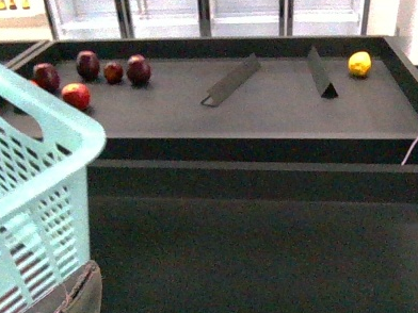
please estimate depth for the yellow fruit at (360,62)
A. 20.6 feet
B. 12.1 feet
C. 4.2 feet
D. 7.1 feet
C
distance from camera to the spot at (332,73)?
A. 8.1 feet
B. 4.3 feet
B
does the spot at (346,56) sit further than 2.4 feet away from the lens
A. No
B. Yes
B
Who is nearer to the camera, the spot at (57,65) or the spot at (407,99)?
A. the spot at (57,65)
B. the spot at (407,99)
B
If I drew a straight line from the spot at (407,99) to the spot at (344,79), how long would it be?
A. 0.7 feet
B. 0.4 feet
A
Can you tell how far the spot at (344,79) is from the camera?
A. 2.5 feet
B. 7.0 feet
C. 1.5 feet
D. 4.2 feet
D
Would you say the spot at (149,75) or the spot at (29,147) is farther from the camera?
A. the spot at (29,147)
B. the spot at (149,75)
B
